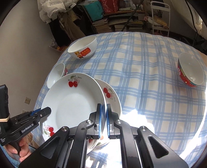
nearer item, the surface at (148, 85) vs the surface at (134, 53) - The surface at (148, 85).
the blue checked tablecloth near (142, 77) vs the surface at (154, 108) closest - The surface at (154, 108).
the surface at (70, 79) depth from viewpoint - 18.2 centimetres.
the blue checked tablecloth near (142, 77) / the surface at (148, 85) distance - 2.9 centimetres.
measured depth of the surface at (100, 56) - 29.6 centimetres.
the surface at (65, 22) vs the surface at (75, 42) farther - The surface at (65, 22).
